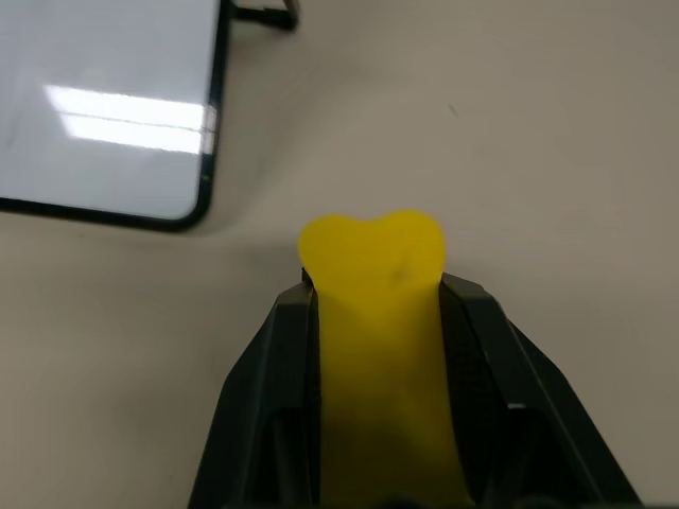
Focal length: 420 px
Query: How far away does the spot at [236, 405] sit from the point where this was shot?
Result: Around 6.3cm
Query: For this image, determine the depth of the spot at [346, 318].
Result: Around 8.9cm
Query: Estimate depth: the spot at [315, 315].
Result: Around 8.4cm
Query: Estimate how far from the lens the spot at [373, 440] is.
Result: Around 8.1cm
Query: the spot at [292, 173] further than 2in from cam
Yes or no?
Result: Yes
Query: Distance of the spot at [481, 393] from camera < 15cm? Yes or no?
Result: Yes
